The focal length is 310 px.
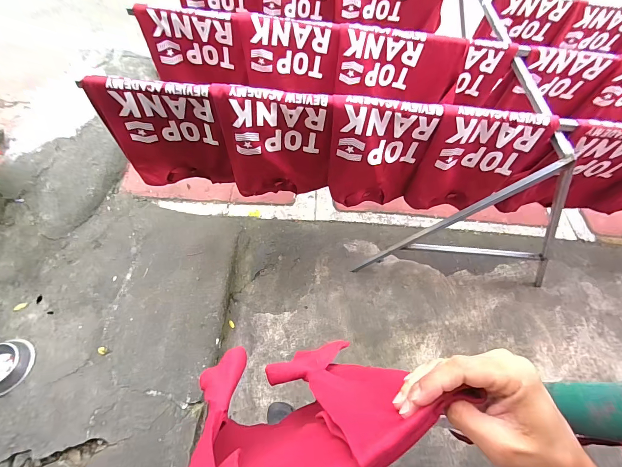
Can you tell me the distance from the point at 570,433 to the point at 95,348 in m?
1.233

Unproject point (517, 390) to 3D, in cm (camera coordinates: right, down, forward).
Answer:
(14.2, 10.8, 21.2)

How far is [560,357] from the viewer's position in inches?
45.97

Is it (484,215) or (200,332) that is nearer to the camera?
(200,332)

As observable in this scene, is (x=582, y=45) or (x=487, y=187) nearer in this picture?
(x=487, y=187)

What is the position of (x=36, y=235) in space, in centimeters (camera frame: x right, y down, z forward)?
(-109.7, 0.7, 123.1)

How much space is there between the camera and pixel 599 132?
0.741m

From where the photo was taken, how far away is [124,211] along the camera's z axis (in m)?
1.336

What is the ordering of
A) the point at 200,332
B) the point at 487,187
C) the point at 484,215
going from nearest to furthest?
the point at 487,187 < the point at 200,332 < the point at 484,215

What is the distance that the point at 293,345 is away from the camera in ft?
3.772

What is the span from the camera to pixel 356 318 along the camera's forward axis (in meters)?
1.196

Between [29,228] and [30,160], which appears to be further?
[30,160]

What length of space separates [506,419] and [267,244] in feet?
3.721

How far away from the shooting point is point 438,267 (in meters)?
1.284

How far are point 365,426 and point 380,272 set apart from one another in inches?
41.28

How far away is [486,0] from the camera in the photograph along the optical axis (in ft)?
3.431

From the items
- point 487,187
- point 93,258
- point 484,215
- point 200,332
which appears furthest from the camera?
point 484,215

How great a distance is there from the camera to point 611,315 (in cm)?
122.6

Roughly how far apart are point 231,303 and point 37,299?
0.682 m

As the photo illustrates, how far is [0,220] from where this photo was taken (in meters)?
1.229

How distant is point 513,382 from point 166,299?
1137 mm

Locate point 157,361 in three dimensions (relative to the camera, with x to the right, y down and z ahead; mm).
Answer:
(-507, 422, 1016)

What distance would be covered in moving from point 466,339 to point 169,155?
121.4cm
